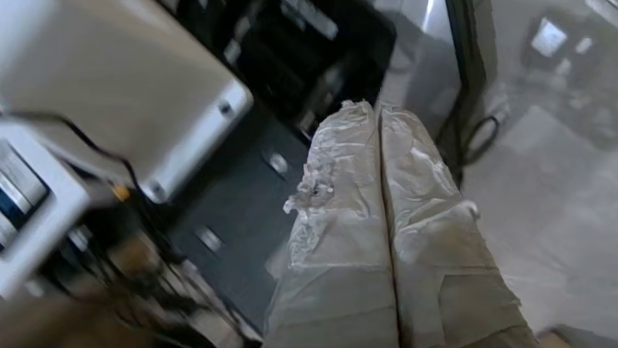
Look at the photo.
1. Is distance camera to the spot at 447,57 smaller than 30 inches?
yes
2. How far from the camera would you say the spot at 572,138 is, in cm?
75 centimetres
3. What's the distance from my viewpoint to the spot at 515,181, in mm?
822 millimetres
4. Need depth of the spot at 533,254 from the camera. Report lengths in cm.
85 centimetres
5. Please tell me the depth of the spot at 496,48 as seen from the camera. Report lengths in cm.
76 centimetres
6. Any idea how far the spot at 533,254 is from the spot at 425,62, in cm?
44 centimetres
